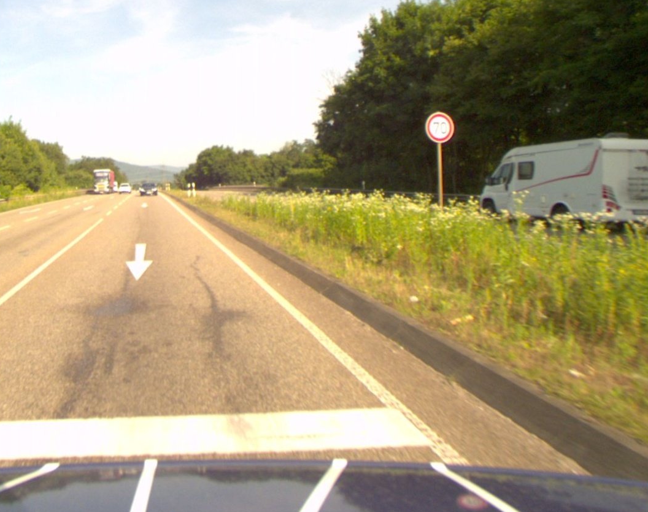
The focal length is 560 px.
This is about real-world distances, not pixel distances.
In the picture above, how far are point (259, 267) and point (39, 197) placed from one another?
4035cm

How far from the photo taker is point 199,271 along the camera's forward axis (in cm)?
993

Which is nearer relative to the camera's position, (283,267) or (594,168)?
(283,267)

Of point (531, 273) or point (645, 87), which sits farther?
point (645, 87)

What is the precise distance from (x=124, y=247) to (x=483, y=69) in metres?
23.3

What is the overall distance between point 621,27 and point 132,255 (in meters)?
21.3

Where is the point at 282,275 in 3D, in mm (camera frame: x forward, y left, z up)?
(9393, 772, -318)

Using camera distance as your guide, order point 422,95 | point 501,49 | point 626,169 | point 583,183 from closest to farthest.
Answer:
1. point 626,169
2. point 583,183
3. point 501,49
4. point 422,95

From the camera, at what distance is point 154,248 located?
13.2 meters

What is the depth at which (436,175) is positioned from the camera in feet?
151

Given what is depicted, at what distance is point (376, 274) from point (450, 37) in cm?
3175

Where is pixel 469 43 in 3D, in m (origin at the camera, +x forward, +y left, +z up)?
(31.69, -7.05, 11.20)

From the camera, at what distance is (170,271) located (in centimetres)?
986

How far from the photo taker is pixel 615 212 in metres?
17.2

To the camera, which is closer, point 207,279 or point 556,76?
point 207,279

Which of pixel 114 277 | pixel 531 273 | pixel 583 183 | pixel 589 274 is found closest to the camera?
pixel 589 274

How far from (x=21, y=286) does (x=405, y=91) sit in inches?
1484

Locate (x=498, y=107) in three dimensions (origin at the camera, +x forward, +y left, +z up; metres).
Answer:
(31.28, -8.10, 7.59)

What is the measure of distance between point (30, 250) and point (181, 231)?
5.62 metres

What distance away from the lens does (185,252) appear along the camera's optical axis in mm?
12519

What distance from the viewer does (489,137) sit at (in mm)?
32032

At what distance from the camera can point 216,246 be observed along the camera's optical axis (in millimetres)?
13384

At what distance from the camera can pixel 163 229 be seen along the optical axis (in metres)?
17.7
